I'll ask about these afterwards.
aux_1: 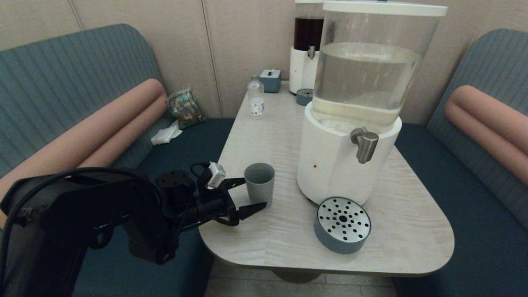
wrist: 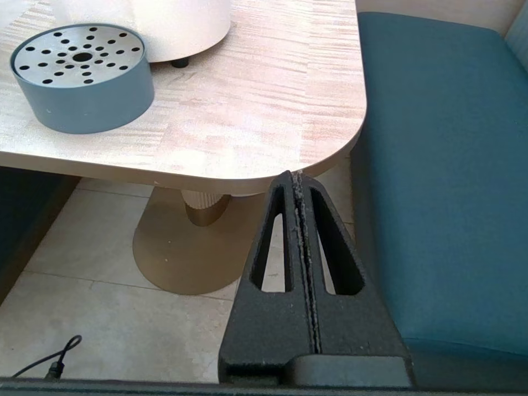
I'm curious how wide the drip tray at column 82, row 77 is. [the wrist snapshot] 11.2 cm.
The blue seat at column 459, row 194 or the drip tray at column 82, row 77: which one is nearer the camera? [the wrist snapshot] The drip tray.
